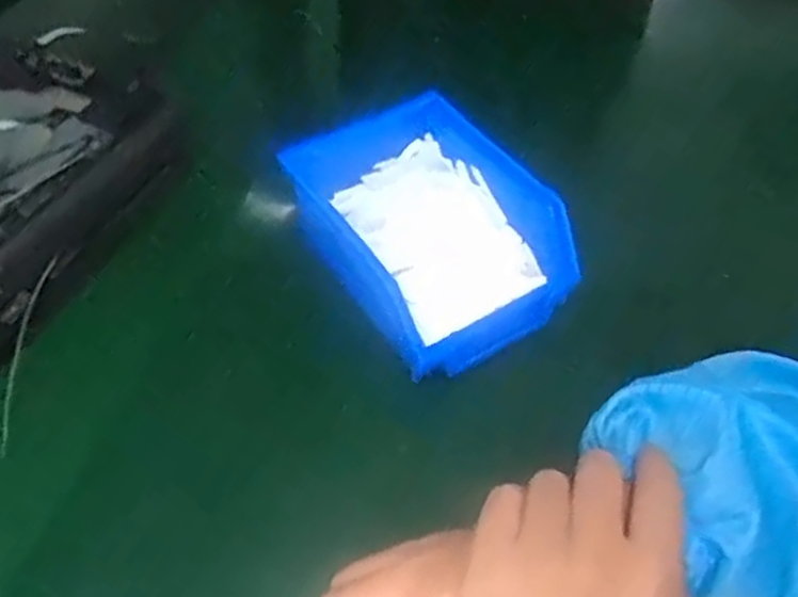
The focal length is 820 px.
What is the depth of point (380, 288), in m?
0.425
